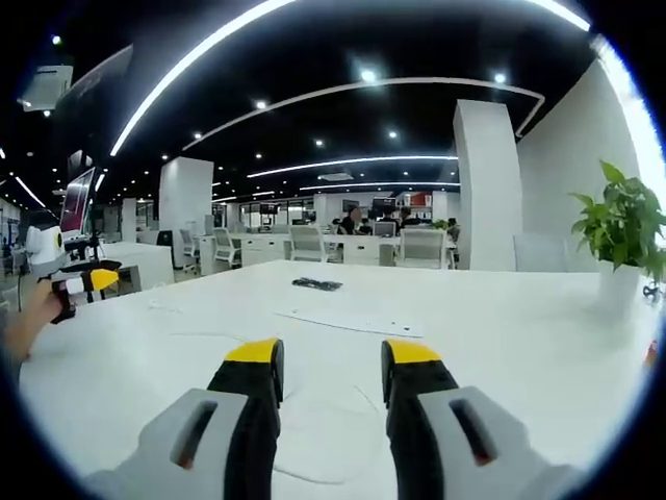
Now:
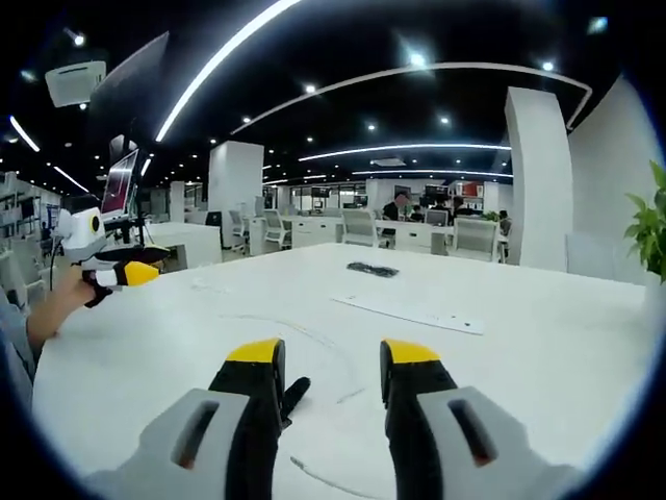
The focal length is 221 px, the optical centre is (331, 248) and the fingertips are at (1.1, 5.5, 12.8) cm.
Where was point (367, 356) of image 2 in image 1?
[313, 364]
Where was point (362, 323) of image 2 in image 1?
[307, 334]
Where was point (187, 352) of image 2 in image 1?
[145, 371]
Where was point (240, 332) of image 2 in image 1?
[197, 349]
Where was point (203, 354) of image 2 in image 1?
[161, 374]
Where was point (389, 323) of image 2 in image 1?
[332, 333]
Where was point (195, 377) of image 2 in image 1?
[157, 393]
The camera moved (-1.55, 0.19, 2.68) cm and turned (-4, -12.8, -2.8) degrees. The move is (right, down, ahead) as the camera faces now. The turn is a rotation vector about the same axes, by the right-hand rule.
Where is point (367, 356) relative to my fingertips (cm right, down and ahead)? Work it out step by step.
Match in image 1: (313, 364)
Lens distortion: too large to triangulate
Estimated depth ≈ 24.7 cm
Right of the camera ≈ 4.5 cm
Down from the camera ≈ 13.4 cm
From the fingertips = (right, down, depth) - fingertips = (4.5, 13.4, 24.7) - (1.1, 5.5, 12.8) = (3.4, 7.9, 11.9) cm
Between the fingers? no
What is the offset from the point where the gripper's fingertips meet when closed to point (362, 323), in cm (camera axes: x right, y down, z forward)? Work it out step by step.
Match in image 1: (307, 334)
Lens distortion: small
Without the rotation = (307, 334) rotated by (4, 12.8, 2.8) degrees = (353, 317)
Disparity in x = 353 - 362 = -9 px, too small to triangulate
Estimated depth ≈ 33.3 cm
Right of the camera ≈ 4.9 cm
Down from the camera ≈ 11.9 cm
From the fingertips = (right, down, depth) - fingertips = (4.9, 11.9, 33.3) - (1.1, 5.5, 12.8) = (3.8, 6.4, 20.5) cm
Between the fingers? no
